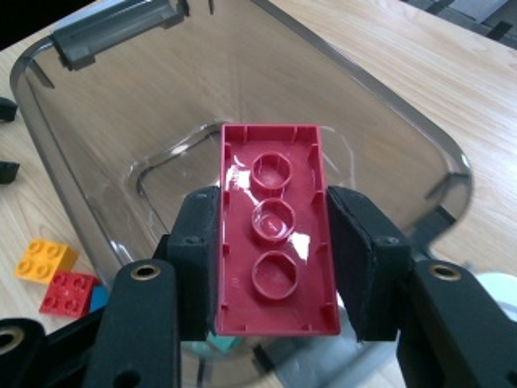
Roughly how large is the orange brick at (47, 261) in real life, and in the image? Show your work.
Actual size ≈ 3.6 cm
Opposite edges: (23, 256), (71, 267)
Apparent size = sqrt((71 - 23)^2 + (267 - 256)^2) = 49 px
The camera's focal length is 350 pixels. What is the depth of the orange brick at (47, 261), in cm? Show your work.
Distance = focal length * actual size / apparent size = 350 * 3.6 / 49 = 25.7 cm
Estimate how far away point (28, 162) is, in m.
0.34
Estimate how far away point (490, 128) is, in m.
0.33
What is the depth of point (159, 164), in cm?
32.6
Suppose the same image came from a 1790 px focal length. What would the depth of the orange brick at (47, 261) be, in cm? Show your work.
Distance = focal length * actual size / apparent size = 1790 * 3.6 / 49 = 131.5 cm
